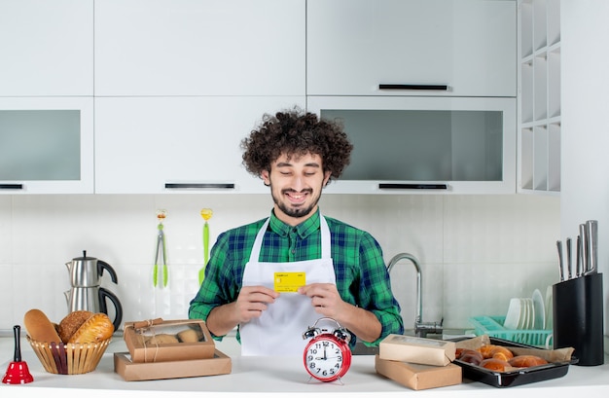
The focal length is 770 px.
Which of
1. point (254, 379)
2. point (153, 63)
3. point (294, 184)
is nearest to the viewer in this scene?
point (254, 379)

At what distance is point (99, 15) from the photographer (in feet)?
8.79

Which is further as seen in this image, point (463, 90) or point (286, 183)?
point (463, 90)

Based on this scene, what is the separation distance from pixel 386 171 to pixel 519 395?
138 centimetres

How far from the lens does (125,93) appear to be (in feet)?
8.82

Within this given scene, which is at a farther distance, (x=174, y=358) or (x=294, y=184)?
(x=294, y=184)

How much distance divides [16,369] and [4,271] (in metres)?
1.73

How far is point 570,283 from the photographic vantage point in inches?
70.2

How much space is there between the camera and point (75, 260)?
2922 mm

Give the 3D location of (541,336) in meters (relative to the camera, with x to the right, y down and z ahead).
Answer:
(0.84, 0.48, 2.72)

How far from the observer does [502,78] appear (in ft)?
9.04

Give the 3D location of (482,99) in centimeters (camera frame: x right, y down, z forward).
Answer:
(63, -35, 275)

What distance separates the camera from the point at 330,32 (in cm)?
269

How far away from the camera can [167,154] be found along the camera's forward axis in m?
2.70

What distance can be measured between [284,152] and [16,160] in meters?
1.20

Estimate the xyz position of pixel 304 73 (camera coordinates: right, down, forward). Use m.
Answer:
(0.00, -0.44, 2.69)

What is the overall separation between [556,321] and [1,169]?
1.96 meters

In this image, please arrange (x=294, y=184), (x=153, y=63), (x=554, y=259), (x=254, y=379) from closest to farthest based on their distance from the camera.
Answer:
(x=254, y=379), (x=294, y=184), (x=153, y=63), (x=554, y=259)

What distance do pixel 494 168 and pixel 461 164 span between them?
0.12m

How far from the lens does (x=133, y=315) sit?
3.10 m

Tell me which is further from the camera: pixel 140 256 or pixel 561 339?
pixel 140 256

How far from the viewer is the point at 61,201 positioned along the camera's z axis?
3.09m

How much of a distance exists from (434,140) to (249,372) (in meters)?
1.43
